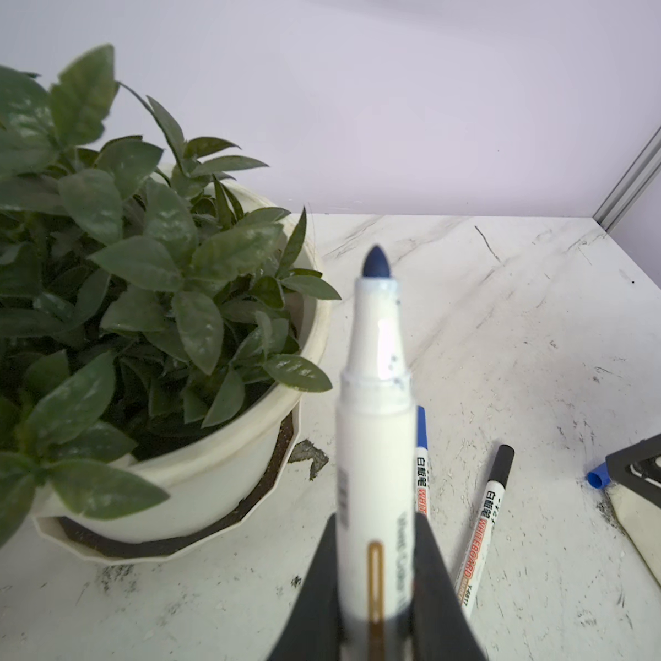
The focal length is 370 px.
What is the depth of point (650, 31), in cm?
45.6
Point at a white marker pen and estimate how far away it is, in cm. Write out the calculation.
Position in the image: (365, 521)
Endpoints: (336, 452), (414, 454)
Span in pixels = sqrt((414 - 336)^2 + (454 - 452)^2) = 78 px
True span: about 1.2 cm
Depth = focal length * true span / span in pixels = 370 * 1.2 / 78 = 5.7 cm
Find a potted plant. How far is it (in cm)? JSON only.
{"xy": [71, 338], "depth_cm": 12.8}
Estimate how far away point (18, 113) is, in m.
0.10
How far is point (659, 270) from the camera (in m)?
0.62
